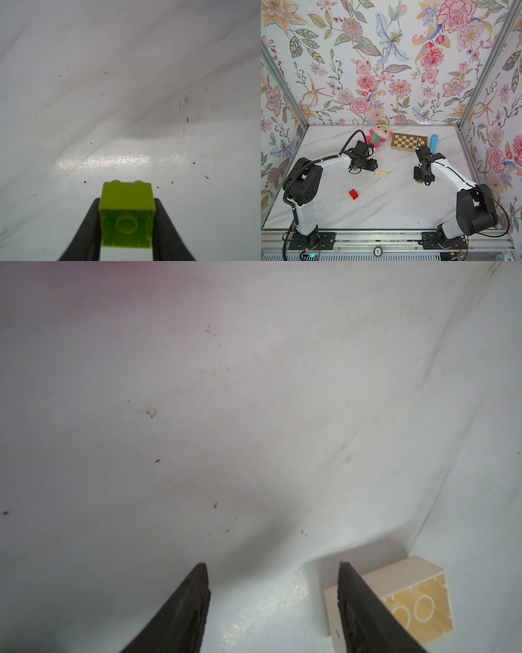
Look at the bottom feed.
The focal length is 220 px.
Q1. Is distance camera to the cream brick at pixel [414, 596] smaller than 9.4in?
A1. yes

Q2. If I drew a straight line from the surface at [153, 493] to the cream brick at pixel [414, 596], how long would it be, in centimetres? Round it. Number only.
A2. 14

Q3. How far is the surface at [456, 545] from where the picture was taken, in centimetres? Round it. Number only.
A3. 14

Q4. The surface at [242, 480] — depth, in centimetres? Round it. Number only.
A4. 12

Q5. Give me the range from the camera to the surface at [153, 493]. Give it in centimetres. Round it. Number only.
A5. 11

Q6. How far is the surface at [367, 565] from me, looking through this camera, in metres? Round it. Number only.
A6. 0.13

